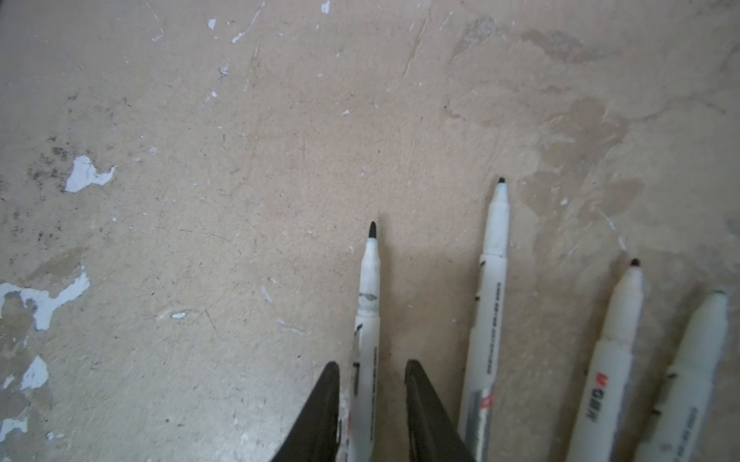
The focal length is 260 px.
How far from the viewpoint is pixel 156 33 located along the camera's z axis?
16.2cm

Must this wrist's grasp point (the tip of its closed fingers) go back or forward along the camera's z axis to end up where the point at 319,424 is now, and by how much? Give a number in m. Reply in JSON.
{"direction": "back", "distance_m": 0.026}

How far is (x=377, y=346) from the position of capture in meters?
0.103

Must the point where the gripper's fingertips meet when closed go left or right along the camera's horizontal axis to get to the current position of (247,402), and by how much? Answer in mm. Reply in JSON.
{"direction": "left", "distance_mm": 51}

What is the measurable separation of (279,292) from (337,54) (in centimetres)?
12.0

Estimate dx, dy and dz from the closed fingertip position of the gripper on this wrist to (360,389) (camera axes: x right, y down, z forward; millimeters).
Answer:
(-2, 6, 4)

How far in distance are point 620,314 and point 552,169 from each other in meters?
0.058

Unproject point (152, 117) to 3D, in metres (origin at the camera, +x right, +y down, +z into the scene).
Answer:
(-0.125, -0.060, 0.149)

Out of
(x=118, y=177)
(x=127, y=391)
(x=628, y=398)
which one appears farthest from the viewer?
(x=118, y=177)

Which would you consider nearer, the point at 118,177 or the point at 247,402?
the point at 247,402

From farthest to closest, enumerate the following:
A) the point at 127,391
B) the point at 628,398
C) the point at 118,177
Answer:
1. the point at 118,177
2. the point at 127,391
3. the point at 628,398

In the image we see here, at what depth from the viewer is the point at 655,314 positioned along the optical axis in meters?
0.098

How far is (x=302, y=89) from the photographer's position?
0.139m

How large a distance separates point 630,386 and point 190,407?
176 millimetres

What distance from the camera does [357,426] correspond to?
96mm

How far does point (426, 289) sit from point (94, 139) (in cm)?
20.2

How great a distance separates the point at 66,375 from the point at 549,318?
219mm

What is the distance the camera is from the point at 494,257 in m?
0.102

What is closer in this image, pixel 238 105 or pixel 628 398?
pixel 628 398

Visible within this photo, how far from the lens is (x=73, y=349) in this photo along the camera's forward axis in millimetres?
127

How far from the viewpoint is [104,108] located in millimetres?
155

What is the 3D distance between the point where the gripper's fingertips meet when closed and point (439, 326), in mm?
35

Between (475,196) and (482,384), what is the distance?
69 millimetres

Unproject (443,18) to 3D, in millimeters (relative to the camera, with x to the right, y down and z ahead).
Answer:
(39, -104, 137)

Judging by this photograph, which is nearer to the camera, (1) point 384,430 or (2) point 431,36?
(1) point 384,430

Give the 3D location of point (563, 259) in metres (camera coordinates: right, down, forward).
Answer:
(0.079, 0.012, 0.106)

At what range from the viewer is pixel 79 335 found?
128 millimetres
